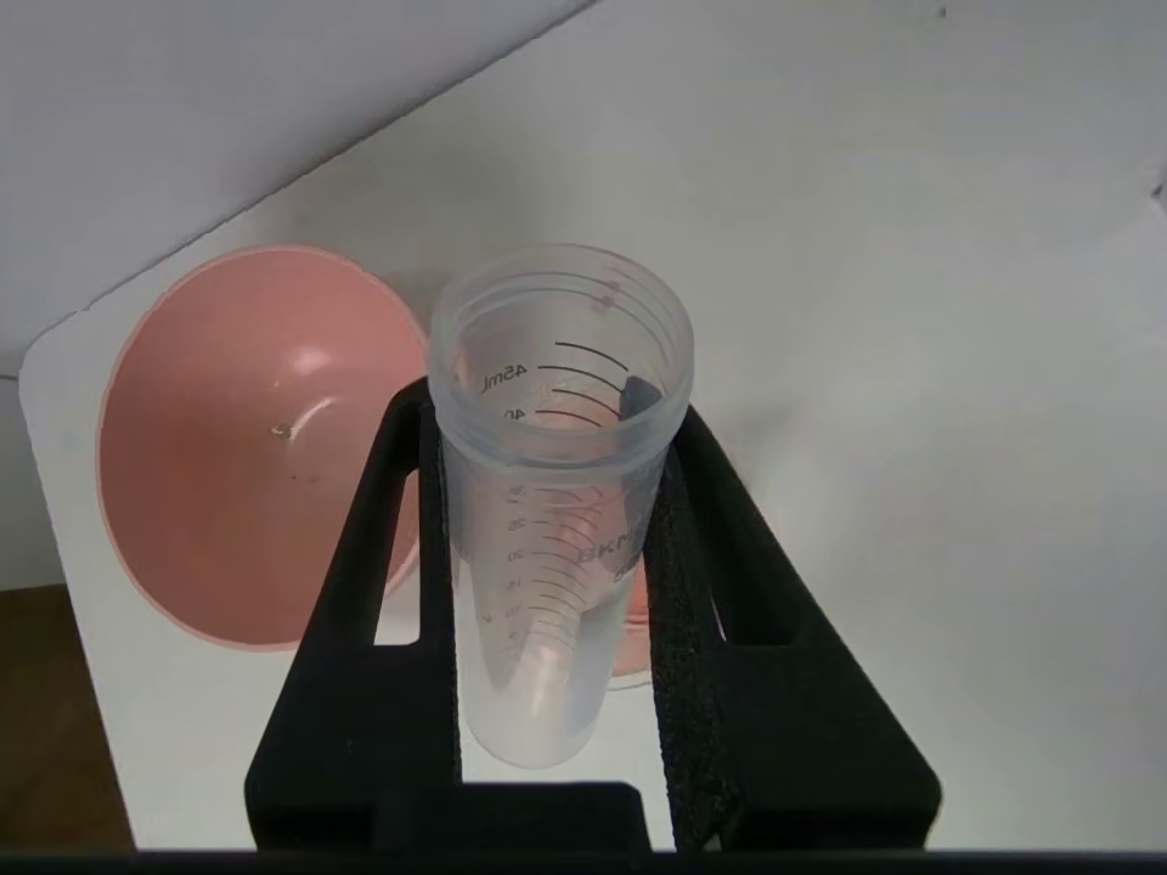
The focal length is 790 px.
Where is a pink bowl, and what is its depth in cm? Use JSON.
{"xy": [276, 348], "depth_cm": 34.2}
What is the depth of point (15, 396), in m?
0.47
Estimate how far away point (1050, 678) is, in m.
0.27
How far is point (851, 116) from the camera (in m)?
0.30
